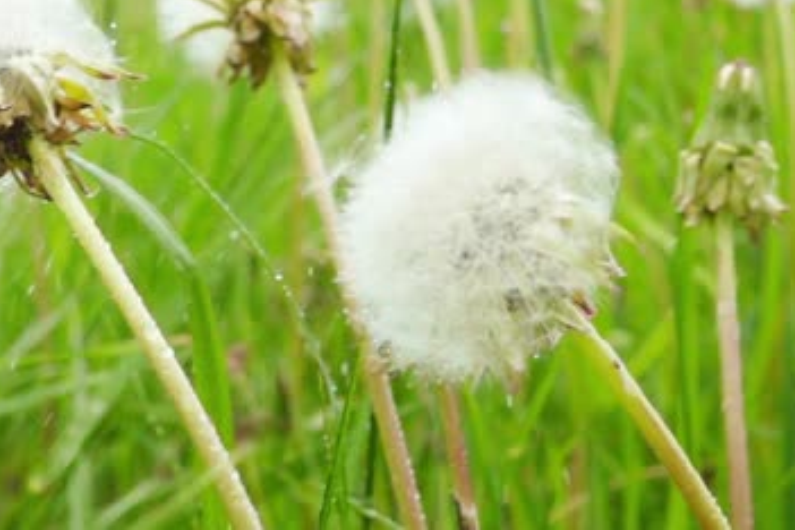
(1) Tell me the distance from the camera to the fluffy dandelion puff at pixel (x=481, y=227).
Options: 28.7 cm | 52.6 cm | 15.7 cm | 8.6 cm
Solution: 28.7 cm
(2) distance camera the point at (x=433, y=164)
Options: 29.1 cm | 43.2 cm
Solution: 29.1 cm
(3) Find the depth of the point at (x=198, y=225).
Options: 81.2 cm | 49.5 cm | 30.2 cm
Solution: 49.5 cm
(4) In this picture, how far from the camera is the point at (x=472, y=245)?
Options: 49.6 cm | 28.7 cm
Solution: 28.7 cm
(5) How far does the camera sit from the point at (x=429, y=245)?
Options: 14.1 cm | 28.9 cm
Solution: 28.9 cm
